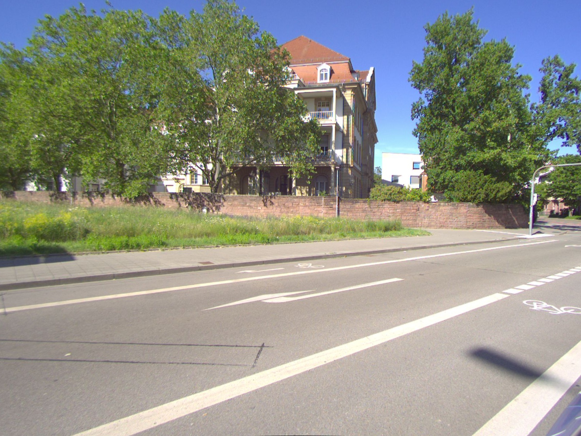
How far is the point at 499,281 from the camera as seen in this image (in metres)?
8.04

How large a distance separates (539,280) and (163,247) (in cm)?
1039

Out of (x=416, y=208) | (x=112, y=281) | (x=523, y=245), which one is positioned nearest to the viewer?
(x=112, y=281)

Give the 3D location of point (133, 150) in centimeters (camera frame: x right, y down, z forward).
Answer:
(-1235, -508, 2879)

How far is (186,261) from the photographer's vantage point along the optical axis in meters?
9.85

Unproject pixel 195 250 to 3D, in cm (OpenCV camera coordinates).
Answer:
(-304, 101, 1175)

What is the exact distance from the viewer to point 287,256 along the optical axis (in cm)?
1128

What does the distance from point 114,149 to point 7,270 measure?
3080 centimetres

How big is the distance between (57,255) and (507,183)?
32671 millimetres

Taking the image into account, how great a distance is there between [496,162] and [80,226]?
105ft

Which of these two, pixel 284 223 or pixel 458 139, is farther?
pixel 458 139

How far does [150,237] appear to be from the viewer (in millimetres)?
11864

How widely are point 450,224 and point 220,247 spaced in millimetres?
24347

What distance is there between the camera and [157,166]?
35.2 metres

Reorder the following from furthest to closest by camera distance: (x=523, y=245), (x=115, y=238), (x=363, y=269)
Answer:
1. (x=523, y=245)
2. (x=115, y=238)
3. (x=363, y=269)

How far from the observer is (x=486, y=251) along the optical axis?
14724mm

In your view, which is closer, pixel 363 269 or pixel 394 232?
pixel 363 269

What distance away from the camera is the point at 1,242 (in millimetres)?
10077

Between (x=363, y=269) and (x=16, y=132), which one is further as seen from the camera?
(x=16, y=132)

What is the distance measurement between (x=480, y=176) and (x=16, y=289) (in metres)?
33.8

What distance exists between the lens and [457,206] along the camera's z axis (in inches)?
1215

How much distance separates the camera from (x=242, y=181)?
46.1m

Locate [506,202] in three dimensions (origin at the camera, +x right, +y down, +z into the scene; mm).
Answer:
(20433, -1397, 33403)
